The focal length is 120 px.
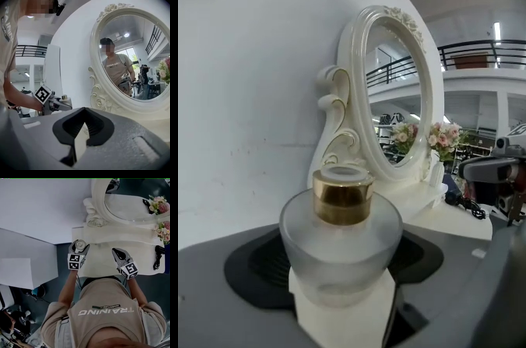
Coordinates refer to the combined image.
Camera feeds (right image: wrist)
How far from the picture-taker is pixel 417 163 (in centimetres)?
48.9

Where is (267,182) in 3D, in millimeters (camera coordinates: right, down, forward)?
(-177, 20, 209)

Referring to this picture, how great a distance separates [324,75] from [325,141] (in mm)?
131

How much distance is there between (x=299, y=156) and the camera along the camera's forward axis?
239mm

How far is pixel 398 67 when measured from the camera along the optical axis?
8.858 feet

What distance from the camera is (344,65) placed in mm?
190

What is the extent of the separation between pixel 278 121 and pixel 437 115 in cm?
69.9

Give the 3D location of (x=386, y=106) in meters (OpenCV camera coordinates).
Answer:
(1.196, -2.250, 3.580)

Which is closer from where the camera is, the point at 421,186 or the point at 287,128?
the point at 287,128

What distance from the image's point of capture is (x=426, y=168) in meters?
0.56

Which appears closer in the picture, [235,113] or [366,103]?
[235,113]

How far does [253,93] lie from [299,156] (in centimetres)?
15.8

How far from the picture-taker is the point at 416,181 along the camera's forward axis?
56.6 centimetres

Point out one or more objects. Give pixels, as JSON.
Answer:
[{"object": "small container", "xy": [341, 239]}, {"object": "white wall", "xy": [202, 111]}]

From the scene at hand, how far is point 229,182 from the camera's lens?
159 mm

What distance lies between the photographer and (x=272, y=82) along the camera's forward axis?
15.6 cm

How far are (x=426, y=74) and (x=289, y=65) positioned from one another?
60.8 centimetres

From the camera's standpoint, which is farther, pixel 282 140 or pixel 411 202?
pixel 411 202
